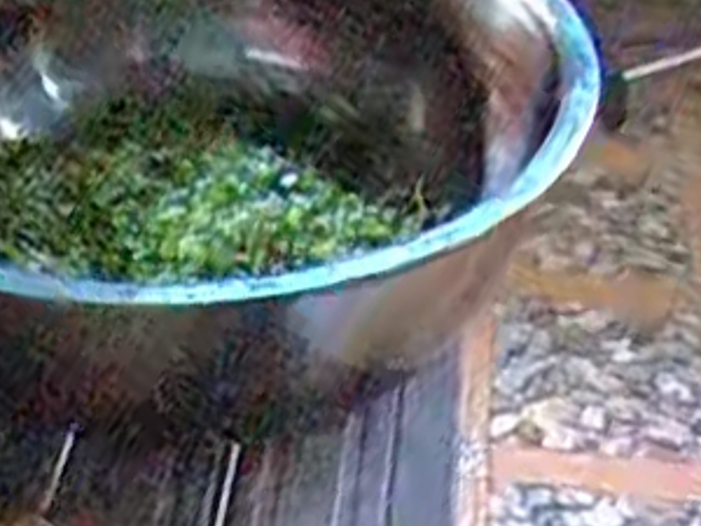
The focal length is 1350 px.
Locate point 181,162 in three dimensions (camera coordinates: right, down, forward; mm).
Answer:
(-90, -54, 714)

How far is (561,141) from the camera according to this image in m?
0.588

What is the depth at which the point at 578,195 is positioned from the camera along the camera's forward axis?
90.58 inches

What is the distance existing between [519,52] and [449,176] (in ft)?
0.256

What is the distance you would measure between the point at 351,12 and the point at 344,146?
0.243ft

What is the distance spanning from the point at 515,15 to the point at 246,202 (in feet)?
0.538

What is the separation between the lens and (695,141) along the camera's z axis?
103.24 inches

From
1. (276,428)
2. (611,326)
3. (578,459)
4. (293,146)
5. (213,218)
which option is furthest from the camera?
(611,326)

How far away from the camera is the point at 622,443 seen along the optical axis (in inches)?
76.75

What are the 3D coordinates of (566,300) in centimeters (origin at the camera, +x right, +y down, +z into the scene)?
(34.8, 6.0, 216.4)

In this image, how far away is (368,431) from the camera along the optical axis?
2.015 feet

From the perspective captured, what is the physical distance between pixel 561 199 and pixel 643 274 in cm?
21.0

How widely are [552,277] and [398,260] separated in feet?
5.569

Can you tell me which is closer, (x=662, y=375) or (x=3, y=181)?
(x=3, y=181)

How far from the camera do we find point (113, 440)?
58.4 cm

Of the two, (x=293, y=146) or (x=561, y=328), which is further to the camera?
(x=561, y=328)

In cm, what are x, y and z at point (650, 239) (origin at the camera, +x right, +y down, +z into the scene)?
(53.0, -4.2, 237.0)

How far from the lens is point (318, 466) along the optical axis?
23.57 inches

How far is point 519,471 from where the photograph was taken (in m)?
1.871

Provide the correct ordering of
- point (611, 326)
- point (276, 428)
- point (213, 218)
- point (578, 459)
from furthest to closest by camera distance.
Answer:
point (611, 326), point (578, 459), point (213, 218), point (276, 428)

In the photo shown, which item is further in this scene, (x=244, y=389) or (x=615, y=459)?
(x=615, y=459)

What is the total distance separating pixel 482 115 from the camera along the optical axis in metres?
0.706

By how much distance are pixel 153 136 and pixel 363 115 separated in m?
0.116
